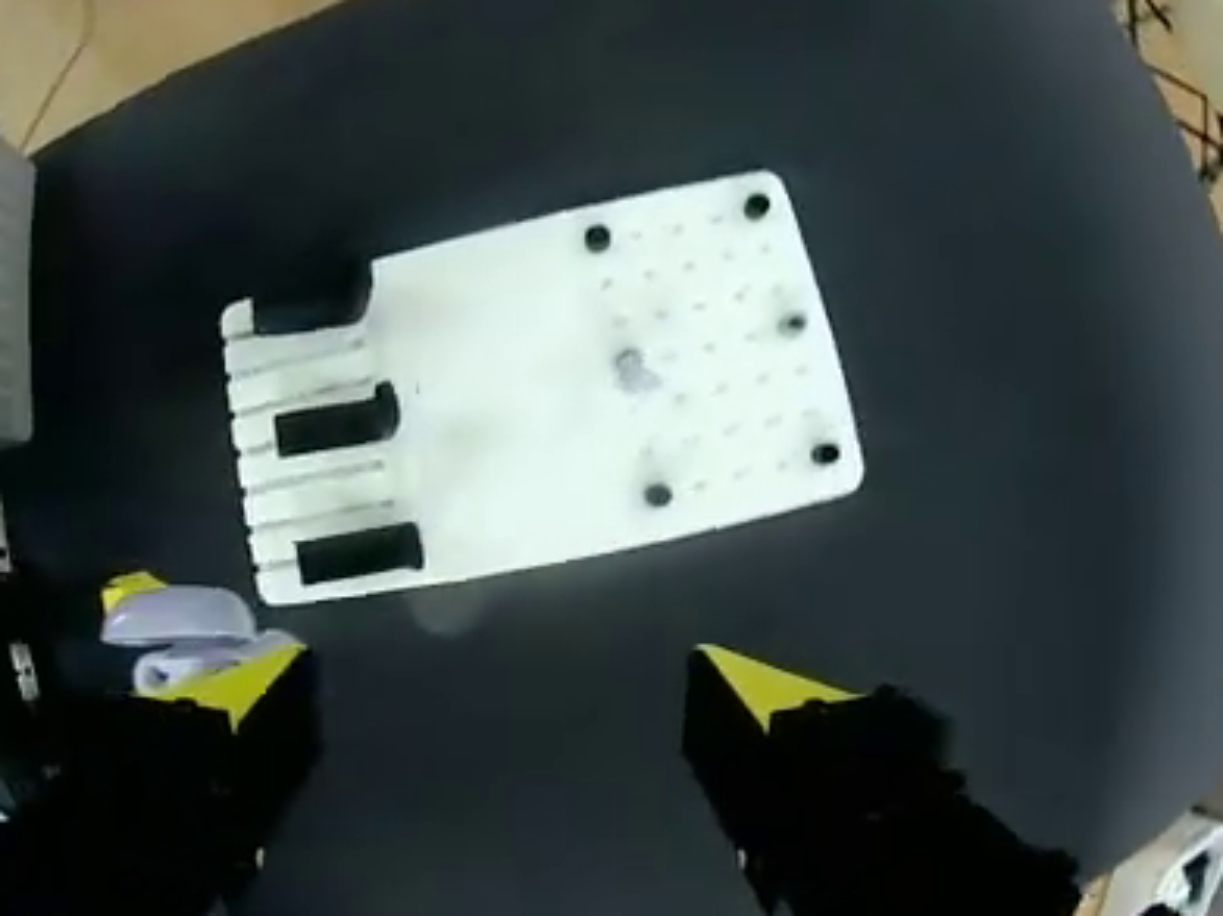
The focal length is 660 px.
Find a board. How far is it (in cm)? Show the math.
Location: (724, 448)
Opposite edges: (498, 230), (567, 561)
Size in pixels = sqrt((567 - 498)^2 + (561 - 230)^2) = 338 px
Actual size: about 15.8 cm
Depth = focal length * actual size / size in pixels = 660 * 15.8 / 338 = 30.9 cm
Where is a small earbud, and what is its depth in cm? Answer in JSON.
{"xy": [630, 357], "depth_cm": 26.8}
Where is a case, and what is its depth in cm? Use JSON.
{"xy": [182, 614], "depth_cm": 15.1}
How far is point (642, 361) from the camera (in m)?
0.266
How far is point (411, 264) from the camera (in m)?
0.313
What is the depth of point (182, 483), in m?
0.325
